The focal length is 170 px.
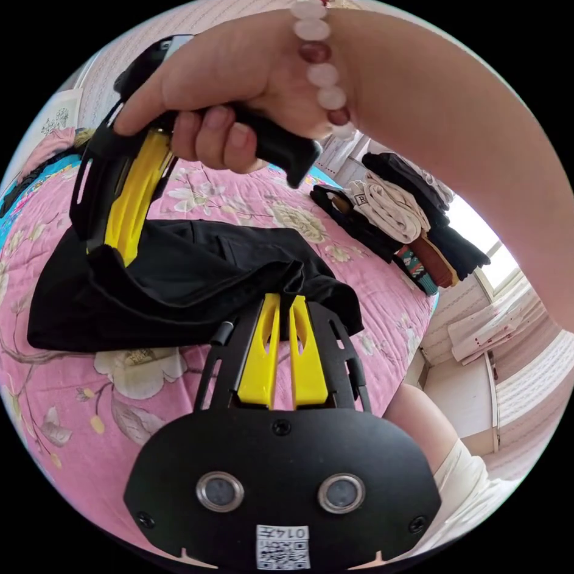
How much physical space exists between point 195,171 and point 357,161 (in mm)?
2198

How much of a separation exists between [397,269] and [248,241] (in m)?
0.673

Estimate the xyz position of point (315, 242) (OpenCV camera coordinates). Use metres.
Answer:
(0.074, -0.118, 0.444)

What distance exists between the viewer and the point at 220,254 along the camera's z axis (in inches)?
9.29

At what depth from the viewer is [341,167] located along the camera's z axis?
1924mm

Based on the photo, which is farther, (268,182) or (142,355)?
(268,182)

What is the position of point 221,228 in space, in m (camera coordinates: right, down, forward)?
(-0.111, -0.100, 0.273)

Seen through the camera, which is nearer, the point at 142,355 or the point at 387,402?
the point at 142,355

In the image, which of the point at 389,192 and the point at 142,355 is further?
the point at 389,192

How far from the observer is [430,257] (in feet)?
2.044

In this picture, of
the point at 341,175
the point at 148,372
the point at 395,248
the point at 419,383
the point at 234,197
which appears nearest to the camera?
the point at 148,372

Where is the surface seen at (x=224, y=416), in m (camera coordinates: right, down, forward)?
(-0.022, 0.044, 0.047)

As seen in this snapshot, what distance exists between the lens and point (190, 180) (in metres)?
0.373

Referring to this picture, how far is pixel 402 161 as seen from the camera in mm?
418

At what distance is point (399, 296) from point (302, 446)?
1.890 ft

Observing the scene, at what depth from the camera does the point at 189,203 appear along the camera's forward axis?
1.036ft

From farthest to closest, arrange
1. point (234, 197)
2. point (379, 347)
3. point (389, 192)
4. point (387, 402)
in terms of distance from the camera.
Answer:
point (389, 192) → point (234, 197) → point (379, 347) → point (387, 402)

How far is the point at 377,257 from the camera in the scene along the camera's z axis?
0.612 metres

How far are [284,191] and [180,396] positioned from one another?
2.187 feet

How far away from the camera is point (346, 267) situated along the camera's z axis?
430 mm

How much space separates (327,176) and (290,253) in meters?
1.534

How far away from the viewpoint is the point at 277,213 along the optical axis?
47.2 cm

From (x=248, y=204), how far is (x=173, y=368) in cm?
42.9
